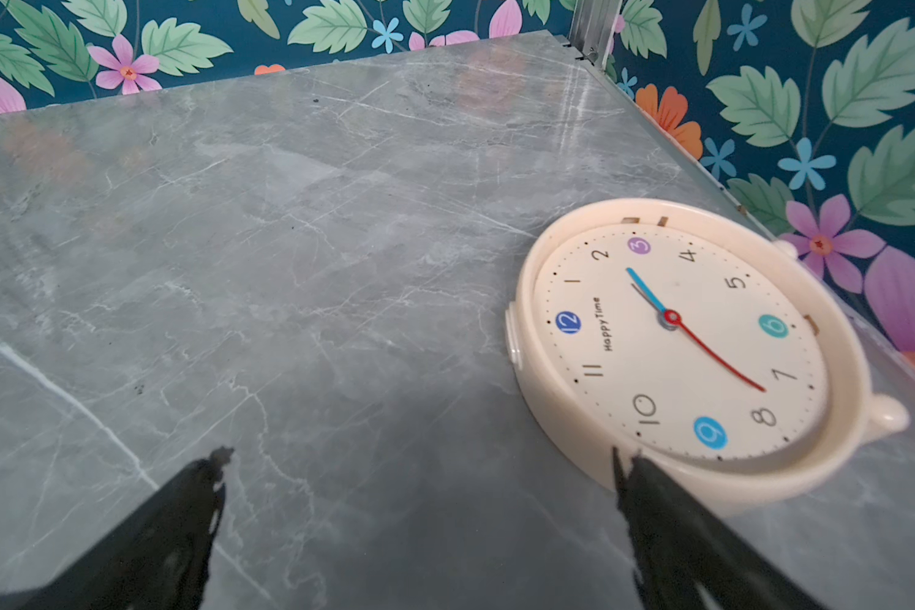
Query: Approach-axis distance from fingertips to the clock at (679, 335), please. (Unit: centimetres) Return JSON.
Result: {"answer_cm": 7.2}
